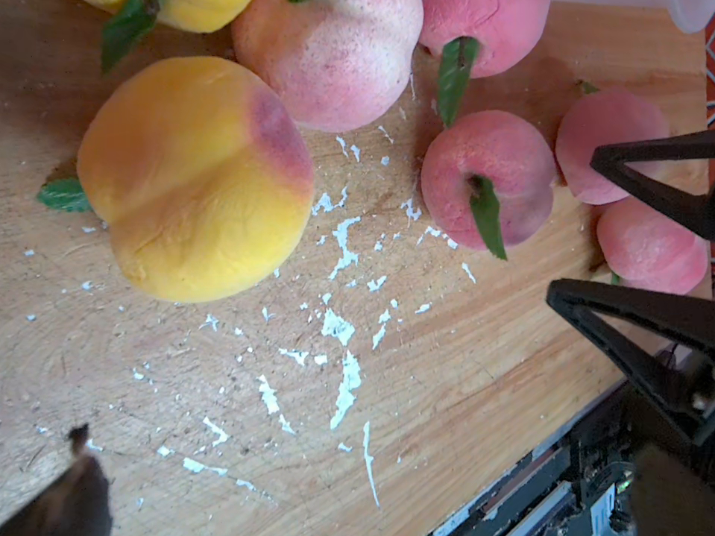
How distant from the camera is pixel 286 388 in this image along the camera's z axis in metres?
0.26

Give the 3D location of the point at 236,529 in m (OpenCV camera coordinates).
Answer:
(-0.057, 0.114, 0.255)

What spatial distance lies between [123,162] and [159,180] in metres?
0.01

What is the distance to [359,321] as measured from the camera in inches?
11.24

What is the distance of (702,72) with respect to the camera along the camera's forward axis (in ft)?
1.82

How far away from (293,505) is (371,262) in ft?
0.41

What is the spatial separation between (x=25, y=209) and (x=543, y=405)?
375 millimetres

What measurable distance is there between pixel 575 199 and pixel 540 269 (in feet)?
0.23

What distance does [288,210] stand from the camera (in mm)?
165

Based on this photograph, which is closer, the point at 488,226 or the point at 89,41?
the point at 89,41

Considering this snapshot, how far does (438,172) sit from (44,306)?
19.6cm

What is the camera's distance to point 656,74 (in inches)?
18.89

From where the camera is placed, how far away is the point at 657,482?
8.9 centimetres

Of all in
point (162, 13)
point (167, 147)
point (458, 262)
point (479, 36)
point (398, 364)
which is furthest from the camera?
point (458, 262)

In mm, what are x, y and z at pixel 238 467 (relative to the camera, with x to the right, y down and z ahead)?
(-56, 86, 250)

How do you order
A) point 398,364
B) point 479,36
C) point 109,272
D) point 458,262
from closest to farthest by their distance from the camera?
1. point 109,272
2. point 479,36
3. point 398,364
4. point 458,262

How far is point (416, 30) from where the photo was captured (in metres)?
0.20

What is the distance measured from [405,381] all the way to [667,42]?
439mm

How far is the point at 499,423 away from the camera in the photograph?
378 millimetres

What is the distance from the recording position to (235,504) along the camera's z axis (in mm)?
252

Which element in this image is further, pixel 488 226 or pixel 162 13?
pixel 488 226

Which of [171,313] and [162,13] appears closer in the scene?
[162,13]

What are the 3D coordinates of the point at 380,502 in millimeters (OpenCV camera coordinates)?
(13, 126, 313)
